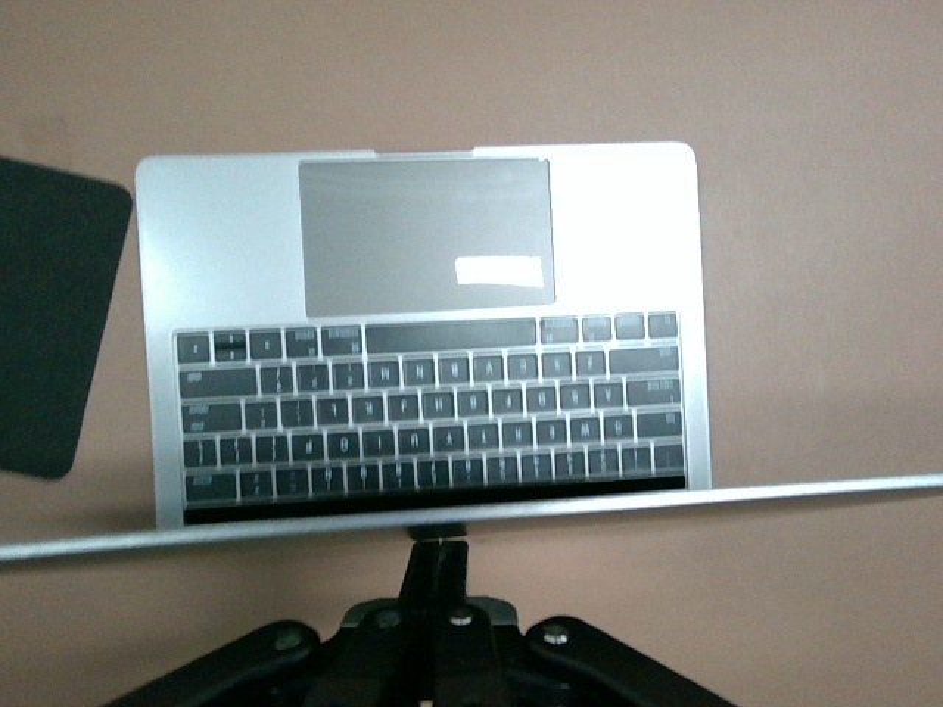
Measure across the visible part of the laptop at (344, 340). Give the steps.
Physical span ≈ 30.1 cm
Endpoints: (146, 351), (703, 321)
Span in pixels = √((703 − 146)² + (351 − 321)²) = 558 px
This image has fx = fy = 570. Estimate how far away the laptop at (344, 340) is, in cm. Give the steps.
Distance = focal length × physical span / span in pixels = 570 × 30.1 / 558 = 30.7 cm
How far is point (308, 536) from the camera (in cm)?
31.1
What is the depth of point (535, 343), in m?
0.31
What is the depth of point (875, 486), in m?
0.33
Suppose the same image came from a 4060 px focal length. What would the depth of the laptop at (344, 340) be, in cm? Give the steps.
Distance = focal length × physical span / span in pixels = 4060 × 30.1 / 558 = 219.0 cm
